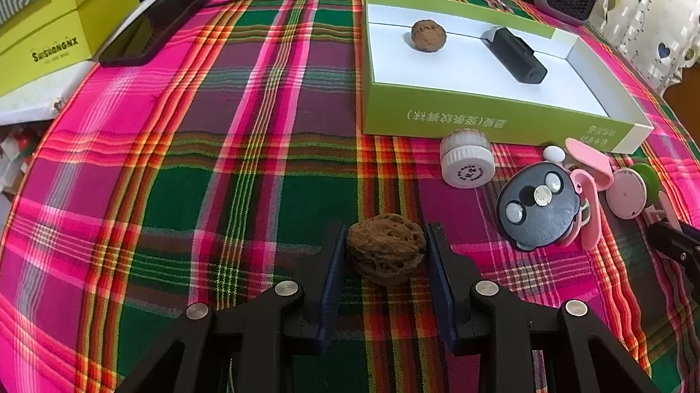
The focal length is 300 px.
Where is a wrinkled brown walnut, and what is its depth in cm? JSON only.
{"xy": [386, 246], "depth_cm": 10.2}
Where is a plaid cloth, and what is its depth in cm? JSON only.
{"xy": [185, 178], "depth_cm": 13.1}
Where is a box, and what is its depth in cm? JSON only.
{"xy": [424, 94], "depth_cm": 14.7}
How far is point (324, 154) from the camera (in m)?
0.15
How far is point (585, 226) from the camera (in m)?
0.14
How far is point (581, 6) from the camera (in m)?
0.38
